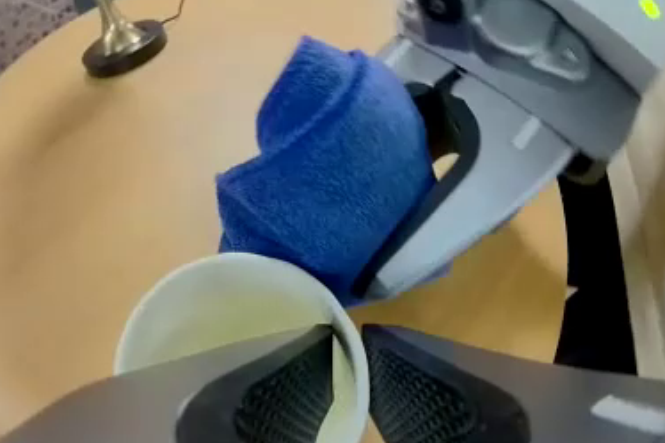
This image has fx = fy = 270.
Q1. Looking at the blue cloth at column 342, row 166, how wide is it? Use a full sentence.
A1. In reality, the blue cloth at column 342, row 166 is 5.9 cm wide.

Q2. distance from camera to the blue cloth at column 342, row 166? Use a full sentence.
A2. The blue cloth at column 342, row 166 has a depth from the camera of 8.3 cm.

